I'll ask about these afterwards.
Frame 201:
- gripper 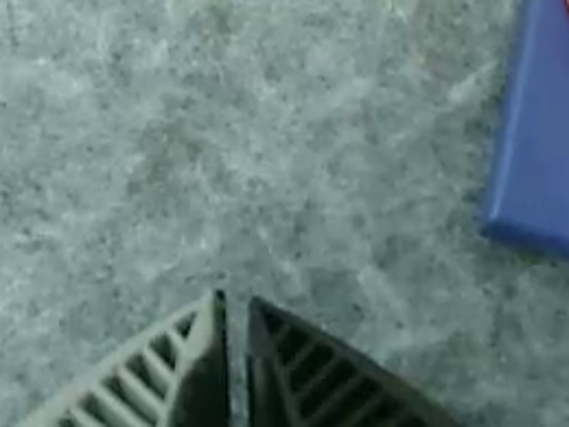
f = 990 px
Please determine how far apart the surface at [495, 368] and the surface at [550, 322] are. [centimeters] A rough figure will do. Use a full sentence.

Measured point to point, the surface at [495, 368] and the surface at [550, 322] are 1 centimetre apart.

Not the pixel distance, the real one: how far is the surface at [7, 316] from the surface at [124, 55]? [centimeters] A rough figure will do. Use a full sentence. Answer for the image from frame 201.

The straight-line distance between the surface at [7, 316] and the surface at [124, 55] is 4 centimetres.

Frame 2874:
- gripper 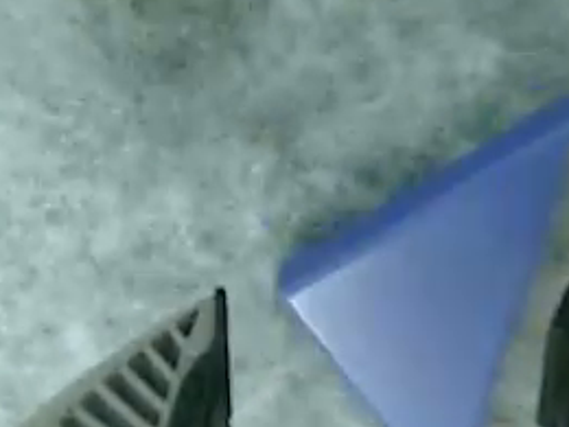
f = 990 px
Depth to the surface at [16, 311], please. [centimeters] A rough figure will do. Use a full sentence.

The surface at [16, 311] is at a depth of 14 centimetres.

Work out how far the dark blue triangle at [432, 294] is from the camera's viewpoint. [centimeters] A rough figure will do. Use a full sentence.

The range from the camera to the dark blue triangle at [432, 294] is 13 centimetres.

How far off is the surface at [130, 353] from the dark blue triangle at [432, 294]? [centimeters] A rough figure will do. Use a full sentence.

distance from the dark blue triangle at [432, 294] to the surface at [130, 353] is roughly 4 centimetres

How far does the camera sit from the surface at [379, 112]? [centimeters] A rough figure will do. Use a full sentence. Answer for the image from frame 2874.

Looking through the camera, the surface at [379, 112] is about 13 centimetres away.

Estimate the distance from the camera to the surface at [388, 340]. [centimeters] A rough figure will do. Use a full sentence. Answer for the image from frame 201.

The surface at [388, 340] is at a depth of 14 centimetres.

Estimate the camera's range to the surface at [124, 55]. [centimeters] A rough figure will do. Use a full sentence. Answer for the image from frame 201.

The range from the camera to the surface at [124, 55] is 15 centimetres.

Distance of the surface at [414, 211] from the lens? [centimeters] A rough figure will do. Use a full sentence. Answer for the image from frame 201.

The surface at [414, 211] has a depth from the camera of 14 centimetres.

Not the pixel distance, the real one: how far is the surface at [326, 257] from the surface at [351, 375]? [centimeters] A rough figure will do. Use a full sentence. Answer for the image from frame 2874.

The actual distance between the surface at [326, 257] and the surface at [351, 375] is close to 2 centimetres.

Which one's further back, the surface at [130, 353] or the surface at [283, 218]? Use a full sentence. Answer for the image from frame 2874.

From the camera's viewpoint, the farther of the surface at [130, 353] and the surface at [283, 218] is the surface at [283, 218].

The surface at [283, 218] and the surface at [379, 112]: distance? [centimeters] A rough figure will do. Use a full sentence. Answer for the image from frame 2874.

The 3D distance between the surface at [283, 218] and the surface at [379, 112] comes to 2 centimetres.

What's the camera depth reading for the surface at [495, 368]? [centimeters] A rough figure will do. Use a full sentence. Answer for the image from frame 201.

The camera sees the surface at [495, 368] at a depth of 14 centimetres.

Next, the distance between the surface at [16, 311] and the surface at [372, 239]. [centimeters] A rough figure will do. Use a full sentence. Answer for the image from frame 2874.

The distance separating the surface at [16, 311] and the surface at [372, 239] is roughly 5 centimetres.

